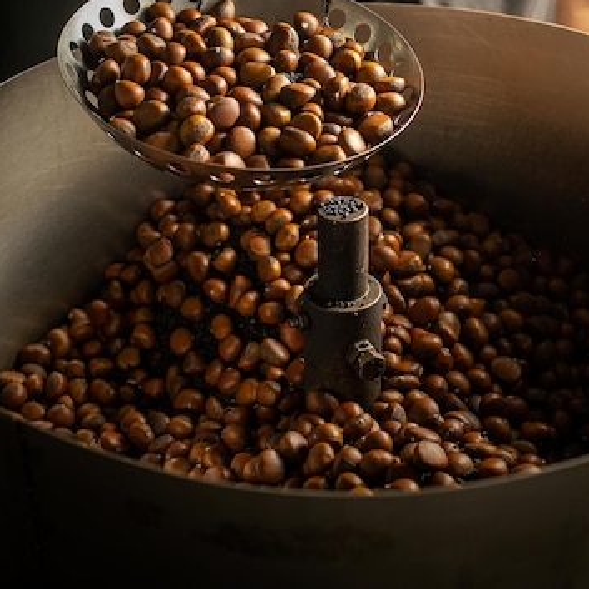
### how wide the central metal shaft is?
0.2 feet

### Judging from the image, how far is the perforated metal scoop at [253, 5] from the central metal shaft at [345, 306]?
1.0 feet

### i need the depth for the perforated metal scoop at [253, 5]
5.0 feet

